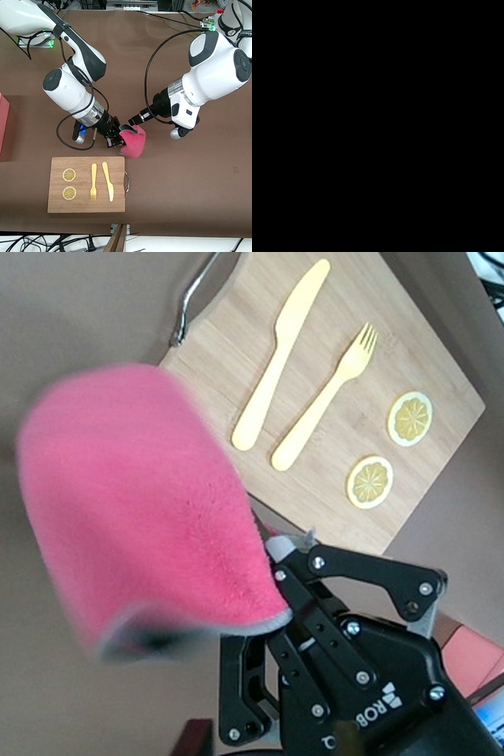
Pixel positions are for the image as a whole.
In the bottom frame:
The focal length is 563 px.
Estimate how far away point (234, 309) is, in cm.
45.4
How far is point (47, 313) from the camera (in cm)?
39.2
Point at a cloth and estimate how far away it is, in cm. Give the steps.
Location: (139, 513)
Opposite edges: (41, 551), (240, 479)
Span in the image = √((240 − 41)² + (551 − 479)²) = 212 px
True span ≈ 9.6 cm
Distance from the camera = focal length × true span / span in the image = 563 × 9.6 / 212 = 25.5 cm
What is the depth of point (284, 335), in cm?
48.6
